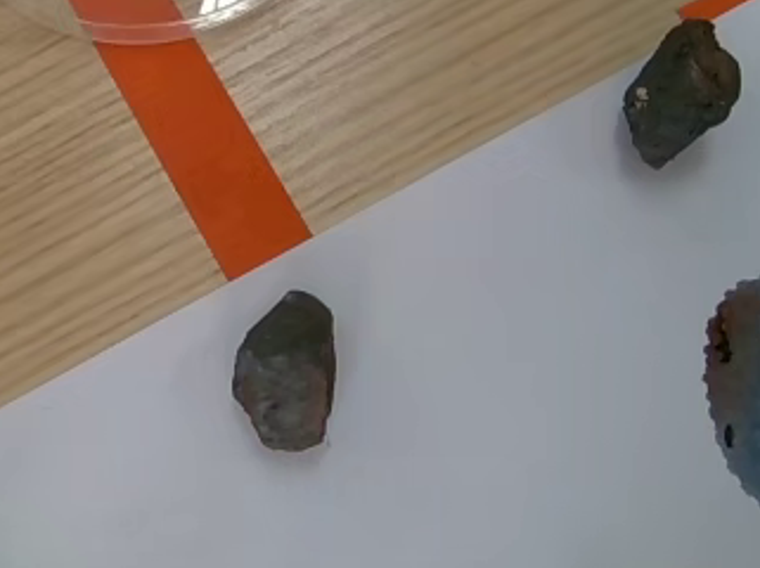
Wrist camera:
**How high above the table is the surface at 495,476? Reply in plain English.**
It's 0.0 cm up.

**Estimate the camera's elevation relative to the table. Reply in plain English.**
The camera is at 18.5 cm.

